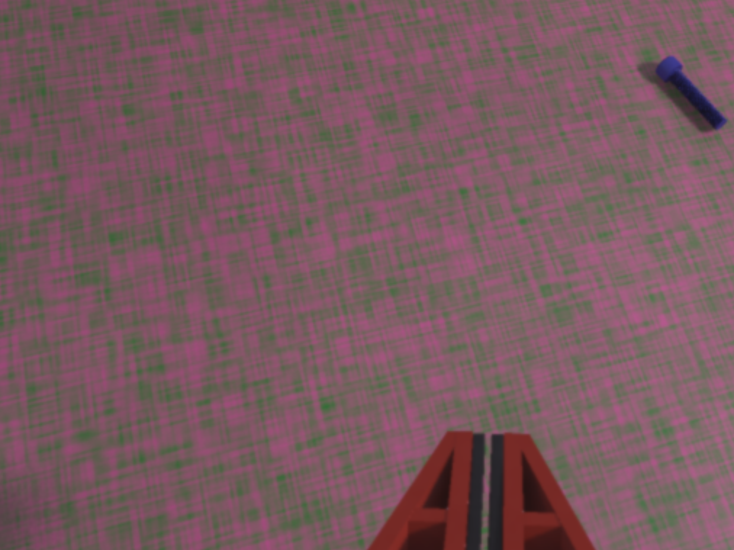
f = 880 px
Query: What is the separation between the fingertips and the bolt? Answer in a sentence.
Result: I estimate 0.17 metres.
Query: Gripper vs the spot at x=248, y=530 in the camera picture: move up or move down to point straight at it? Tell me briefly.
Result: Down, in the image.
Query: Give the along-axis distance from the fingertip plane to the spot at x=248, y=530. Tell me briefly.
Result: Around 0.05 metres to go.
